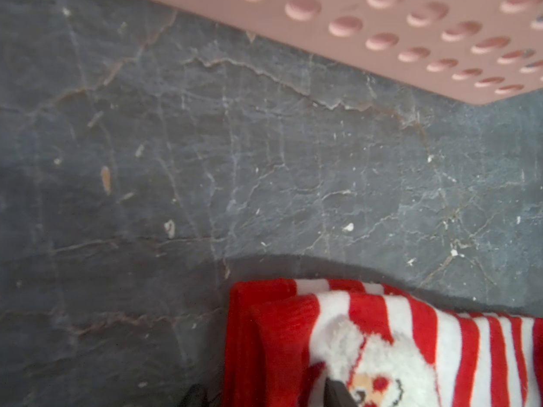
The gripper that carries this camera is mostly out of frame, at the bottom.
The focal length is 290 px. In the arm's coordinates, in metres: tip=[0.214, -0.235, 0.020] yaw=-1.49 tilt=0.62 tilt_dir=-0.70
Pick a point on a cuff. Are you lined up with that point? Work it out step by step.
Cuff: pixel (286, 329)
Spot straight below the gripper: (262, 403)
Error right in the image: about 0.002 m
Error up in the image: about 0.026 m
Image right, in the arm's axes = (cos(yaw), sin(yaw)) = (cos(-1.49), sin(-1.49)) = (0.081, -0.997)
Image up, in the arm's axes = (-sin(yaw), cos(yaw)) = (0.997, 0.081)
Move = error right * image right + error up * image up = 0.002 * (0.081, -0.997) + 0.026 * (0.997, 0.081) = (0.026, 0.000) m
Target = tip + move = (0.214, -0.235) + (0.026, 0.000) = (0.240, -0.235) m
Distance to move = sqrt(0.026^2 + 0.000^2) = 0.026 m
Lined up (within 0.02 m)? 0.026 >= 0.02, so no
